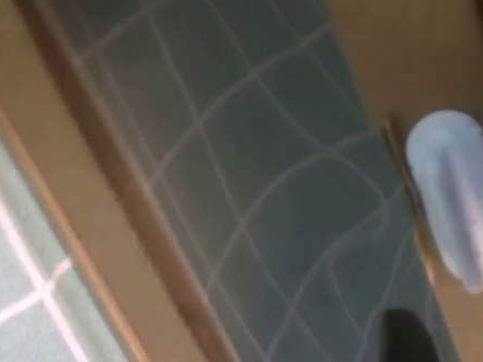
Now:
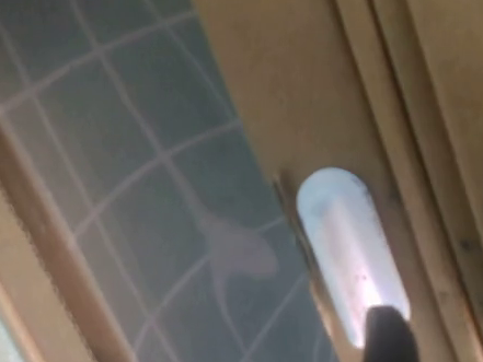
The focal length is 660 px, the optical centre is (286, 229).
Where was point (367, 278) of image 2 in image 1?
[478, 222]
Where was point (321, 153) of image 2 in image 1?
[433, 97]
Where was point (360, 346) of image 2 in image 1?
[469, 290]
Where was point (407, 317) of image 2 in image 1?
on the gripper
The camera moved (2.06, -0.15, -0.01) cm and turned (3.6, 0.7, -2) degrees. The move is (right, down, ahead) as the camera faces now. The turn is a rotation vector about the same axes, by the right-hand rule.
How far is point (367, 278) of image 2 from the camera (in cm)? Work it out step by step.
Same point in image 1: (478, 222)
Lens distortion: small
With the camera's turn undone = (478, 222) rotated by (-3.6, -0.7, 2) degrees = (469, 270)
Disparity in x = 469 - 367 = 102 px
Pixels from centre = 469 - 286 = 183 px
Depth = (focal length · move right - pixels from centre · move ahead) / disparity = (660 · 2.06 - 183 · (-0.01)) / 102 = (1359.6 - (-1.83)) / 102 = 1361.43 / 102 = 13.3 cm
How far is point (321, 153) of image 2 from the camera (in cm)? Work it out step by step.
Same point in image 1: (433, 97)
Lens distortion: small
With the camera's turn undone = (433, 97) rotated by (-3.6, -0.7, 2) degrees = (427, 145)
Disparity in x = 427 - 321 = 106 px
Pixels from centre = 427 - 286 = 141 px
Depth = (focal length · move right - pixels from centre · move ahead) / disparity = (660 · 2.06 - 141 · (-0.01)) / 106 = (1359.6 - (-1.41)) / 106 = 1361.01 / 106 = 12.8 cm
